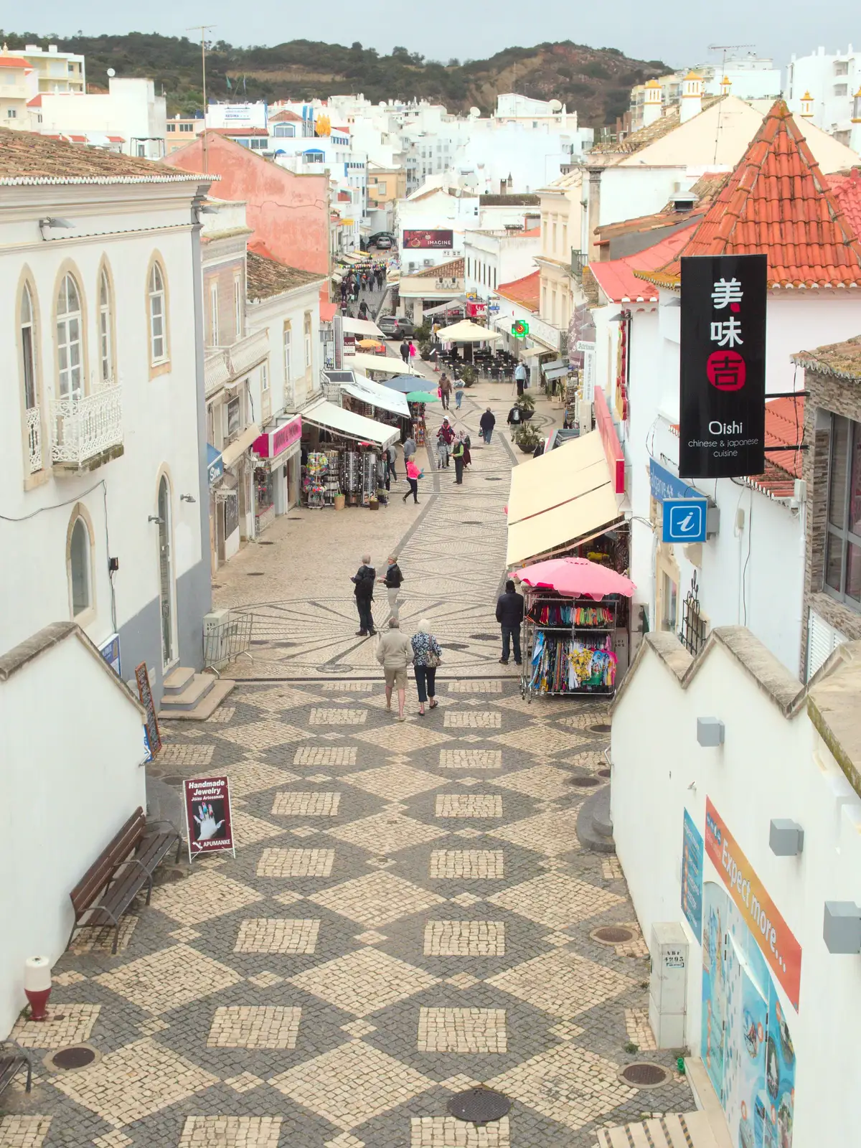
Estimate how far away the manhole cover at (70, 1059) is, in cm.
1062.5
